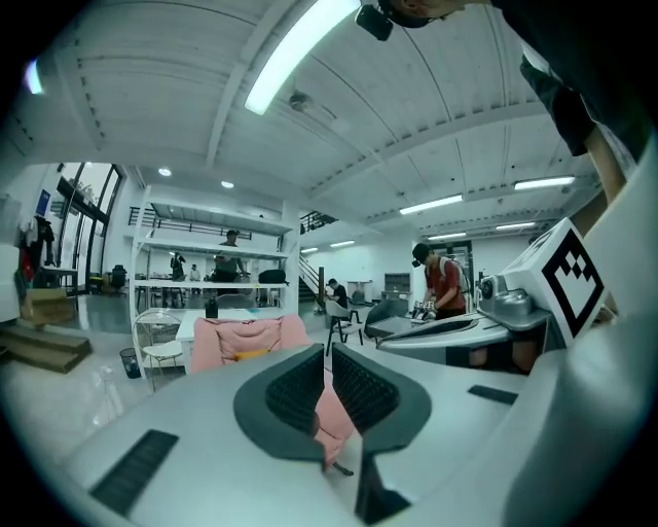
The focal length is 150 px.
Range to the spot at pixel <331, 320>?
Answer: around 2.00 m
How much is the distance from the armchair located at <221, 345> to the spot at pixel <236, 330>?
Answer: around 0.12 m
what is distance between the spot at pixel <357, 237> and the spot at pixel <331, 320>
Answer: around 4.10 m
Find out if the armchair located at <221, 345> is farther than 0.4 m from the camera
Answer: yes
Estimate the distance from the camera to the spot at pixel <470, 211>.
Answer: around 3.22 m
